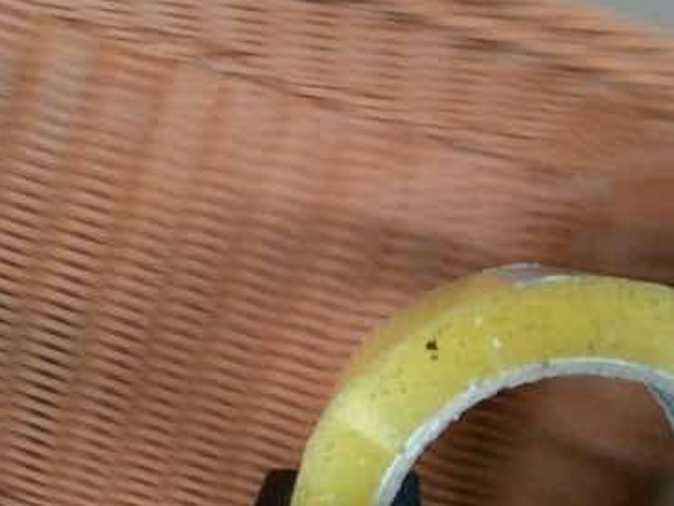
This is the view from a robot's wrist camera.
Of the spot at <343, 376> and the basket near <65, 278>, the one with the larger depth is the basket near <65, 278>.
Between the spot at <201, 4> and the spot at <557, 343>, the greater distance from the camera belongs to the spot at <201, 4>.
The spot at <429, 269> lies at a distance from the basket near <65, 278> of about 12.6 cm.
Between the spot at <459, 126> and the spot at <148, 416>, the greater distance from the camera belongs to the spot at <148, 416>.
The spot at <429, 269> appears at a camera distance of 23.7 cm.
